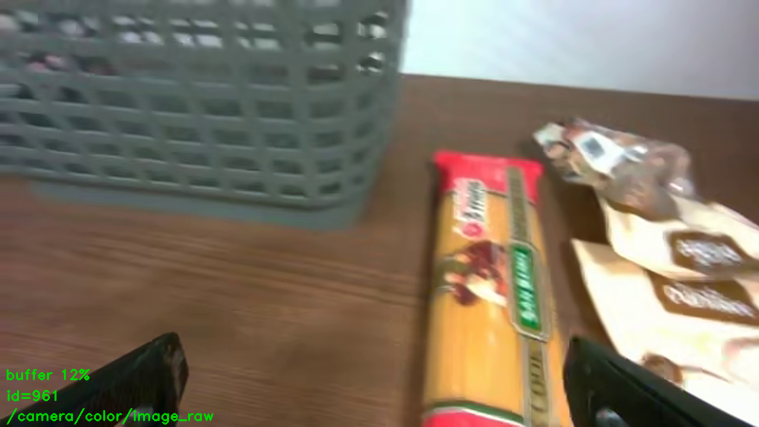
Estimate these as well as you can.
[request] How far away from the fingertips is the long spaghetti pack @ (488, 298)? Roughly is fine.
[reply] 17 cm
